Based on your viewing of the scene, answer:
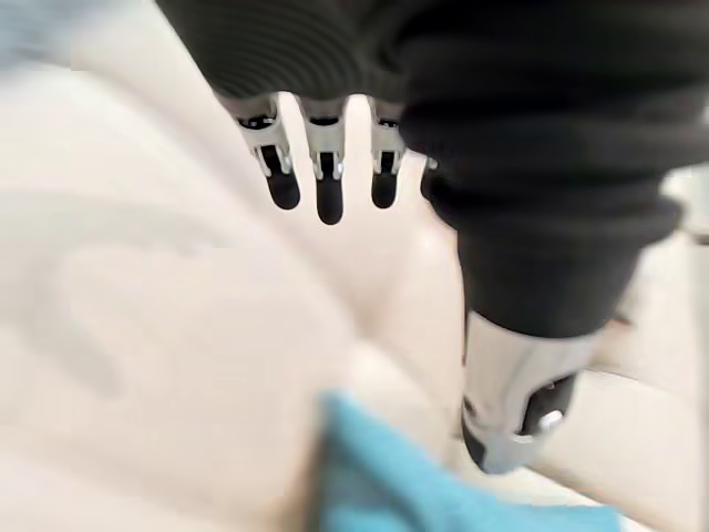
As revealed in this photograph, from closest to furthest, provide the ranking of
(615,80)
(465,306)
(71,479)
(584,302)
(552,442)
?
(615,80) < (584,302) < (465,306) < (71,479) < (552,442)

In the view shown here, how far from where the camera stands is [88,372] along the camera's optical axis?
171 mm

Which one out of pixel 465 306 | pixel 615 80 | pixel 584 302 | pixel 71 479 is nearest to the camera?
pixel 615 80

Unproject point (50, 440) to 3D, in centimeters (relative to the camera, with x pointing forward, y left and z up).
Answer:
(15.3, 14.3, -7.6)

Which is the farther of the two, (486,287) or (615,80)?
(486,287)

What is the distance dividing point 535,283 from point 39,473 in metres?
0.212

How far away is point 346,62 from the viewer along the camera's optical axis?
0.067 meters

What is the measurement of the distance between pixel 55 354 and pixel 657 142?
0.227m

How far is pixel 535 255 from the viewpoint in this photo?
60 millimetres

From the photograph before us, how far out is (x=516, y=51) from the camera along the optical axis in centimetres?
4.4

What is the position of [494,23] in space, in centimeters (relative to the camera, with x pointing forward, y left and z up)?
(4.4, -1.7, 3.3)

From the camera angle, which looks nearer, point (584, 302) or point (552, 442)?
point (584, 302)

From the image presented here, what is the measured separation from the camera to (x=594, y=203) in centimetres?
5.2

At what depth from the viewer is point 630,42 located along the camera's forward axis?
40mm

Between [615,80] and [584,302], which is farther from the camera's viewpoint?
[584,302]

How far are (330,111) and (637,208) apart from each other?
11.4cm

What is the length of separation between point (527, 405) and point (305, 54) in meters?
0.101

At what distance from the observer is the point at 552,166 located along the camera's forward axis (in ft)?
0.166

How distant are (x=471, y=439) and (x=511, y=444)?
0.017 m

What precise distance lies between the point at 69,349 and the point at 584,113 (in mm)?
219

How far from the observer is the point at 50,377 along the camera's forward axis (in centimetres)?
15.9

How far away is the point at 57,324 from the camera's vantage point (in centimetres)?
16.3

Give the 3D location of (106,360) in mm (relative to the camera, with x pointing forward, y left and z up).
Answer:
(179, 136, -46)
